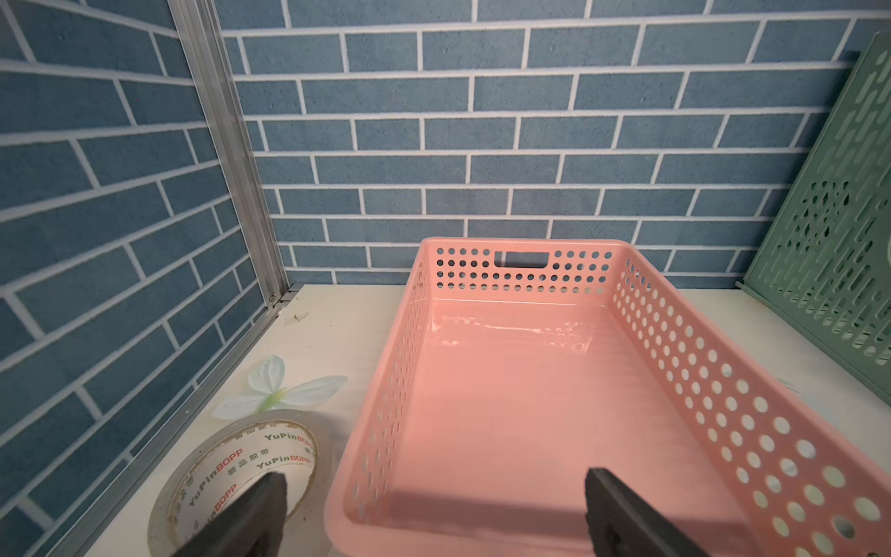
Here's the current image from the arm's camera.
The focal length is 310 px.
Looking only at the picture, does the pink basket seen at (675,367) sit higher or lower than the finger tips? Higher.
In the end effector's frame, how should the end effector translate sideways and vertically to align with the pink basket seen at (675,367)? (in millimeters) Right by 205 mm and down by 90 mm.
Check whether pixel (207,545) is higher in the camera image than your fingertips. No.
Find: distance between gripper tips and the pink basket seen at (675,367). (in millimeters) About 268 mm.
